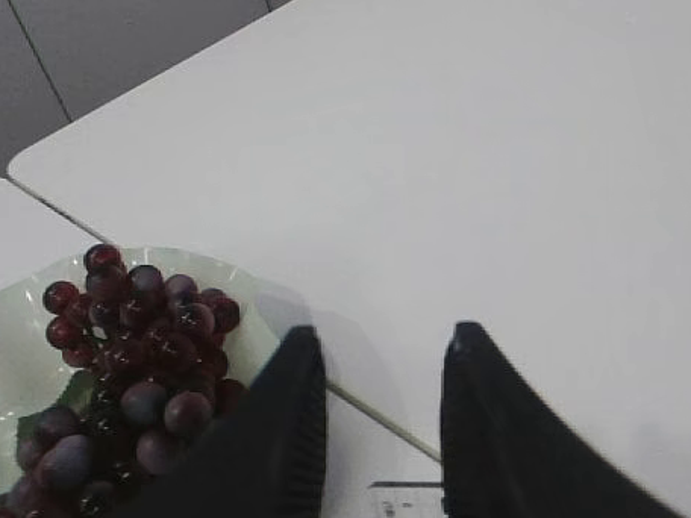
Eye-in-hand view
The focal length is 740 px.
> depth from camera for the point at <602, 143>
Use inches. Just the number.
20.2
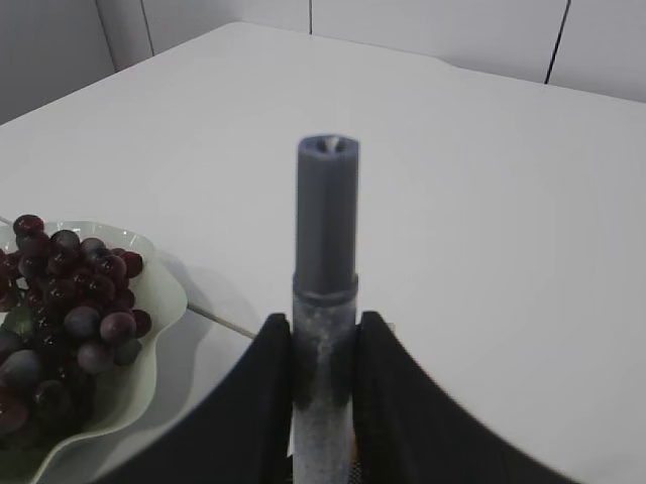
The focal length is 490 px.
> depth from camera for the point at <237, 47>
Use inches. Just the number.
32.8
